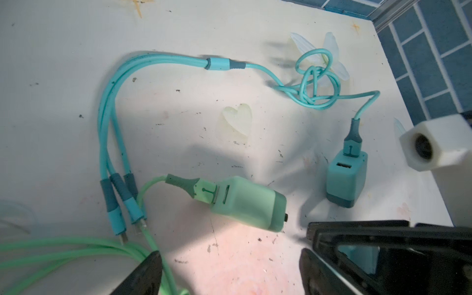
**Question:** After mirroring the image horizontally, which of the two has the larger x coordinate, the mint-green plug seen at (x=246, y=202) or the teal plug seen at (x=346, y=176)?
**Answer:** the mint-green plug

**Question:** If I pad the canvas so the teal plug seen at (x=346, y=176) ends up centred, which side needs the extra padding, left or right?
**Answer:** right

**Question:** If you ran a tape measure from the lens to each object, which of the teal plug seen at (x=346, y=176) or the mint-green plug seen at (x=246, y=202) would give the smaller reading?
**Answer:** the mint-green plug

